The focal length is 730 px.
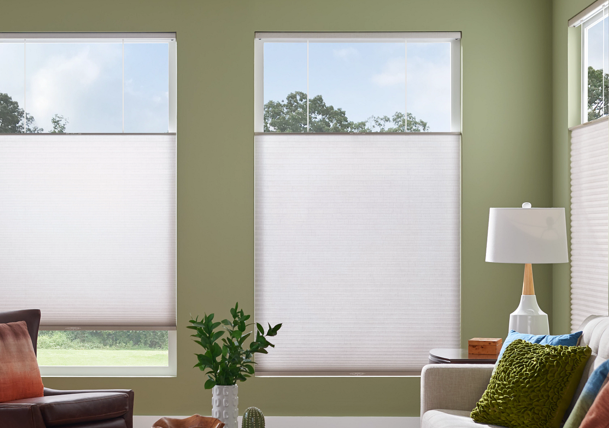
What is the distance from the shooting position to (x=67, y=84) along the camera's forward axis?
5332mm

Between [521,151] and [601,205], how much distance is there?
974mm

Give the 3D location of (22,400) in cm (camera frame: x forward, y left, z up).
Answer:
(398, 153, -101)

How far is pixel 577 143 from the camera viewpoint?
4.76 meters

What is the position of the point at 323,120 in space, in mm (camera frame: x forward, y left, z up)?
(5309, -136, 672)

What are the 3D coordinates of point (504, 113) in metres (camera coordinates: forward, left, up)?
(5.23, -1.42, 0.71)

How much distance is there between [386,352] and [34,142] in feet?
9.52

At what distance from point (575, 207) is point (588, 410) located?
234 cm

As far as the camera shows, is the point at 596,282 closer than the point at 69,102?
Yes

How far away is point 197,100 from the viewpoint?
5193 millimetres

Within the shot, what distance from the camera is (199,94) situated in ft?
17.0

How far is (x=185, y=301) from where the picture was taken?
5151 millimetres

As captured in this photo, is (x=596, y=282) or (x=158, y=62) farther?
(x=158, y=62)

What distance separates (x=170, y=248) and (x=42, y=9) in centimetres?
191

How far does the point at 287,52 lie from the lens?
5320 millimetres

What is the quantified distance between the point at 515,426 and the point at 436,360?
101 cm

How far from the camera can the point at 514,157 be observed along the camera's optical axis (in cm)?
522

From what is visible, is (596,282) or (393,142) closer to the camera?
(596,282)

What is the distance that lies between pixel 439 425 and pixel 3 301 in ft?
10.8

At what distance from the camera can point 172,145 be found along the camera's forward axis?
5.23 m

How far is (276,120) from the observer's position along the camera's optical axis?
17.4 ft
